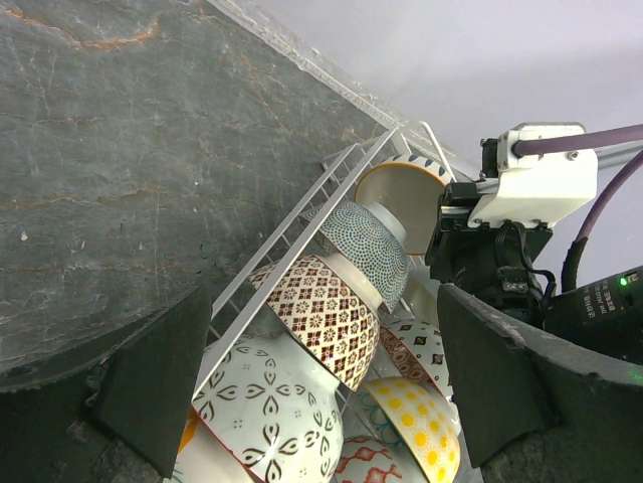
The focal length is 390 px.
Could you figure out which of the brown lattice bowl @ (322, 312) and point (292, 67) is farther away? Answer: Point (292, 67).
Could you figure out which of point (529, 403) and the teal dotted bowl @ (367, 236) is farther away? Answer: The teal dotted bowl @ (367, 236).
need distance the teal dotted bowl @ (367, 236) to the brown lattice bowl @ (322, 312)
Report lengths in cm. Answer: Looks like 7.6 centimetres.
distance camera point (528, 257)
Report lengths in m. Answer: 0.276 metres.
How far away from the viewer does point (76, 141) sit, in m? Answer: Somewhere near 0.275 metres.
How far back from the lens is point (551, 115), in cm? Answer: Its depth is about 61.6 centimetres.
